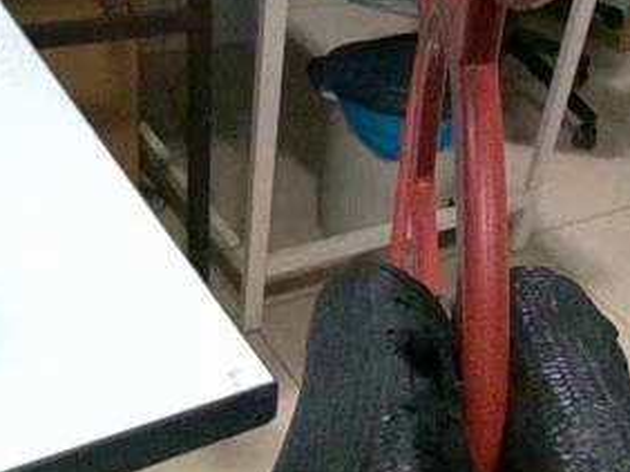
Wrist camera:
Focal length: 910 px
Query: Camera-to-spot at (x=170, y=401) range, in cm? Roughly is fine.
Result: 26 cm
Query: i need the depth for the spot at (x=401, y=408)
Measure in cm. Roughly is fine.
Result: 6 cm
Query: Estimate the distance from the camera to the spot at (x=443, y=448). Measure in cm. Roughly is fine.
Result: 6 cm
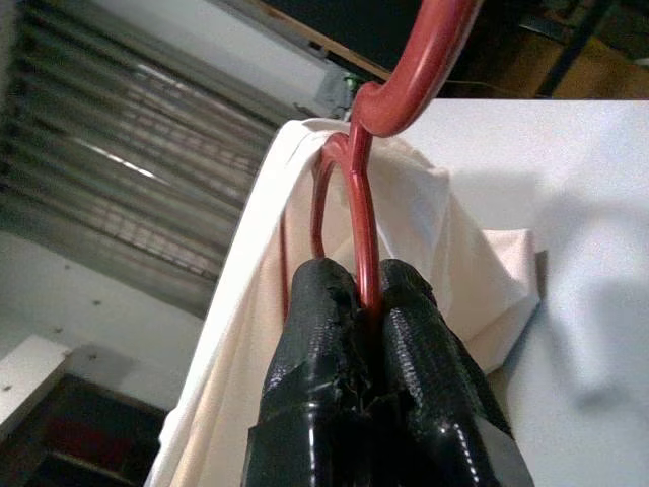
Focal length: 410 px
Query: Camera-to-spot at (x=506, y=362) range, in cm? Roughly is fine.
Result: 21 cm
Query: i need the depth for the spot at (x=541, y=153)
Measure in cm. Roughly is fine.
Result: 27 cm
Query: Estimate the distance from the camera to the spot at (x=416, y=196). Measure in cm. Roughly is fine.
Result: 14 cm
